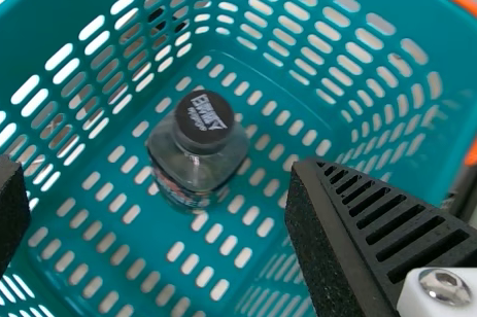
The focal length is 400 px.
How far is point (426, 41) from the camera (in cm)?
30.3
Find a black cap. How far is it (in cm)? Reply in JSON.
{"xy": [203, 114], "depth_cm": 25.3}
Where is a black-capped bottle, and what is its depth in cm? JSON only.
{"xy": [197, 145], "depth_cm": 24.7}
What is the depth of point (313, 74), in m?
0.412
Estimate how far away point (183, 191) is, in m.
0.293
